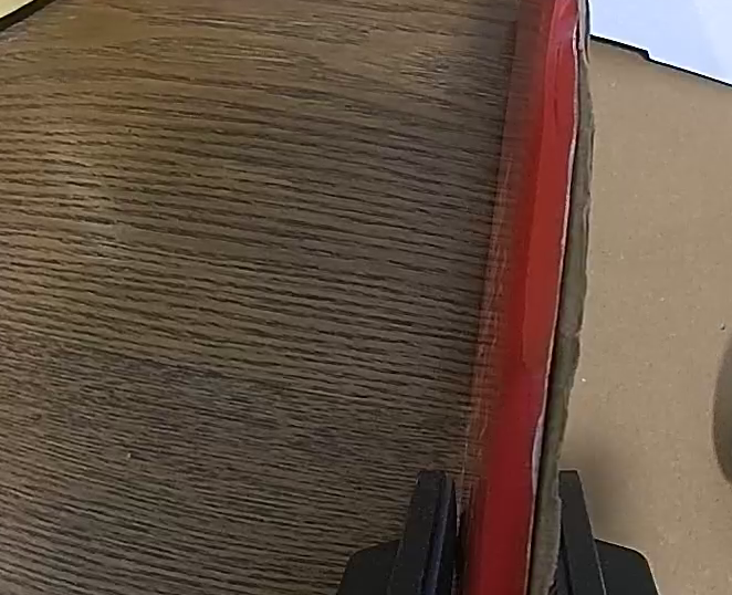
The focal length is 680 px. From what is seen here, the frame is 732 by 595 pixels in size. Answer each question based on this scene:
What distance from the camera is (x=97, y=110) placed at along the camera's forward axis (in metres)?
0.18

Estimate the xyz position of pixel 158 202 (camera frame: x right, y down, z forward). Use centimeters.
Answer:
(-5.3, -2.4, 16.6)

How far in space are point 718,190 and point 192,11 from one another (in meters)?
0.16

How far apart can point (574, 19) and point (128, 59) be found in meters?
0.14

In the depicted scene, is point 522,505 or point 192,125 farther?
point 192,125

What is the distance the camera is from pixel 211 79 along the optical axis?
0.597 ft

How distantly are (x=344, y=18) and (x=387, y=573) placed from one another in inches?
6.24

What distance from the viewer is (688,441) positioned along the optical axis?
0.14 meters

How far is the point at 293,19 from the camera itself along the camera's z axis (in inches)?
7.53

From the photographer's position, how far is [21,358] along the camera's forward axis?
15.0cm

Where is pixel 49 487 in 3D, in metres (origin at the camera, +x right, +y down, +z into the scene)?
(-0.073, 0.041, 0.138)

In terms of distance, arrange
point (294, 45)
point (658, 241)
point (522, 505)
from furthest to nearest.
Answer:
point (294, 45), point (658, 241), point (522, 505)

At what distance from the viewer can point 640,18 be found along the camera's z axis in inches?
6.84

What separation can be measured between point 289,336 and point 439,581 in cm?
7.9

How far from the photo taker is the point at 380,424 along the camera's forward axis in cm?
14.5

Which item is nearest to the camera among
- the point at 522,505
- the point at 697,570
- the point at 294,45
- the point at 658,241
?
the point at 522,505

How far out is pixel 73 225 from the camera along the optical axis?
16.4 centimetres

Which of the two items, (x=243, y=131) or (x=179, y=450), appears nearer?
(x=179, y=450)

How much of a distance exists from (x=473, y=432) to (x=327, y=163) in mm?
76

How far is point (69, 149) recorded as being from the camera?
0.17m

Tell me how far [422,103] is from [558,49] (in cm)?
8.1

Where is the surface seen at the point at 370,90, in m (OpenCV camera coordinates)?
(0.000, -0.056, 0.180)

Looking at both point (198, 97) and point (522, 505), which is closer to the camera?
point (522, 505)
